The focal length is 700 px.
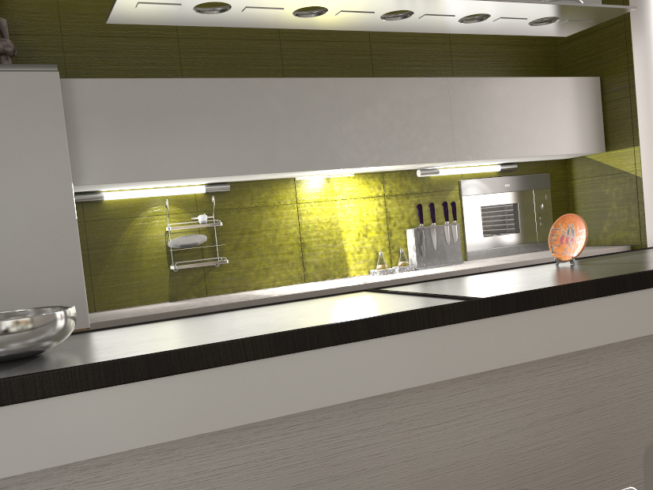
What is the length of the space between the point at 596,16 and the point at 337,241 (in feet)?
5.68

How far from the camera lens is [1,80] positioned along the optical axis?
262 centimetres

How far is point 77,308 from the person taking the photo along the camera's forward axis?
8.91ft

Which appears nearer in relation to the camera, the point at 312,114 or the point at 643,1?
the point at 312,114

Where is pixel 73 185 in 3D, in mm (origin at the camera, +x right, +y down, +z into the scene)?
(-1019, -240, 2844)

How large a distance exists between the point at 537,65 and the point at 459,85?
93cm

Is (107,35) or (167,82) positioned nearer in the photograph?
(167,82)

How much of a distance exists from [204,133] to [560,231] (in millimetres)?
1540

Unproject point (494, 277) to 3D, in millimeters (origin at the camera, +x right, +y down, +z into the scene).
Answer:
(594, 113, 2472)

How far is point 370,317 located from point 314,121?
1752mm

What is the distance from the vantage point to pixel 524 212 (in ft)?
13.8

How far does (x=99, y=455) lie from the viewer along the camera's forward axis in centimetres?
145

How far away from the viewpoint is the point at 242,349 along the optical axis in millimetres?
1578

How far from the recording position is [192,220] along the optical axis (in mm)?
3382

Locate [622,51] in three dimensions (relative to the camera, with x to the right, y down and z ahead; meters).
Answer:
(1.64, -1.07, 3.92)

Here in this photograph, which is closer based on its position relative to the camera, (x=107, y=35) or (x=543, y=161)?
(x=107, y=35)

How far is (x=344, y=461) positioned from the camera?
191 centimetres

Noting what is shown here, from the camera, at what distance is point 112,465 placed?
65.2 inches

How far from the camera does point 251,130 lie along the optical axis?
316 cm

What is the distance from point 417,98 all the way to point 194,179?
1.20 meters

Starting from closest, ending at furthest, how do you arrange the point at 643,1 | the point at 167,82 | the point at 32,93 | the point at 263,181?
1. the point at 32,93
2. the point at 167,82
3. the point at 263,181
4. the point at 643,1

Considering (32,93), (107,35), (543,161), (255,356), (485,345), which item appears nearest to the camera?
(255,356)

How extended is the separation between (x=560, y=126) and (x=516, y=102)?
33 centimetres
